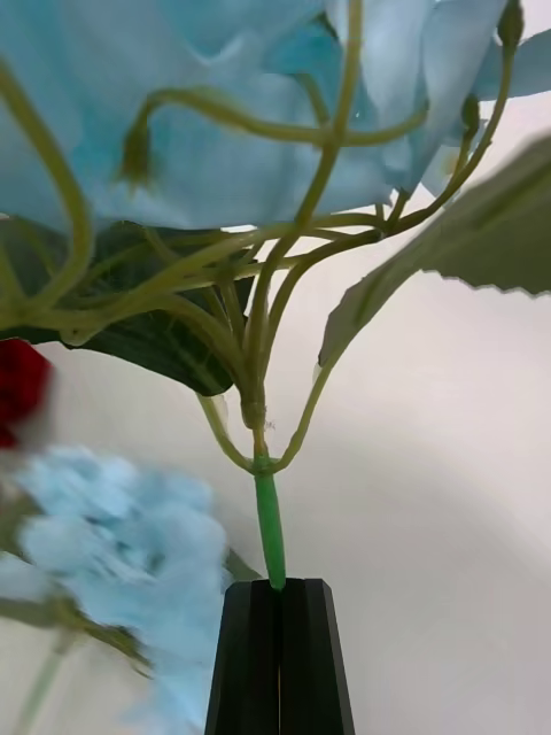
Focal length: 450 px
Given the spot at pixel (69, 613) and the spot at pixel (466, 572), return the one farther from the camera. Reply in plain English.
I think the spot at pixel (69, 613).
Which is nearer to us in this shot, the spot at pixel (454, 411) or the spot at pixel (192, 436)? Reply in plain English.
The spot at pixel (454, 411) is closer.
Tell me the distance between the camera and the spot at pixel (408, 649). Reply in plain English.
Its depth is about 23.7 centimeters.
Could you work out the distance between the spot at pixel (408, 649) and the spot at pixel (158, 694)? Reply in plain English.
Looks like 12.9 centimeters.
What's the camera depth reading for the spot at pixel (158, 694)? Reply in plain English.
About 21.8 centimeters from the camera.
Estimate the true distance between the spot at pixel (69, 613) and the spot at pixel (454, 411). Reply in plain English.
approx 27.1 centimeters
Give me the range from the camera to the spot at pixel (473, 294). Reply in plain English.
The depth is 26.0 centimeters.
